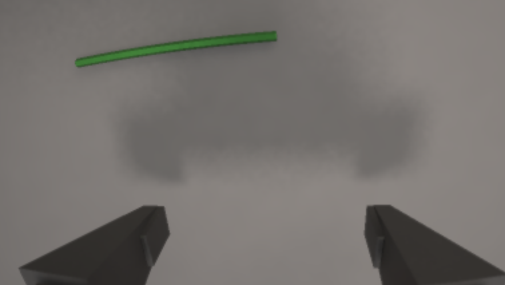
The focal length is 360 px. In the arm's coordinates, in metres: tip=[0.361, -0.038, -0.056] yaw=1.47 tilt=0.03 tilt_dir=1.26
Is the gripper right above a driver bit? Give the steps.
Driver bit: pixel (178, 47)
Spot straight below the gripper: (267, 184)
Gap right in the picture ≈ -0.025 m
Gap up in the picture ≈ 0.048 m
Picture right, in the arm's axes = (cos(yaw), sin(yaw)) = (cos(1.47), sin(1.47)) = (0.101, 0.995)
Picture up, in the arm's axes = (-sin(yaw), cos(yaw)) = (-0.995, 0.101)
Move = gap right × picture right + gap up × picture up = -0.025 × (0.101, 0.995) + 0.048 × (-0.995, 0.101) = (-0.050, -0.020) m
Goal = tip + move = (0.361, -0.038) + (-0.050, -0.020) = (0.311, -0.058) m
Distance to move = √((-0.050)² + (-0.020)²) = 0.054 m
Lined up (within 0.02 m)? 0.054 ≥ 0.02, so no
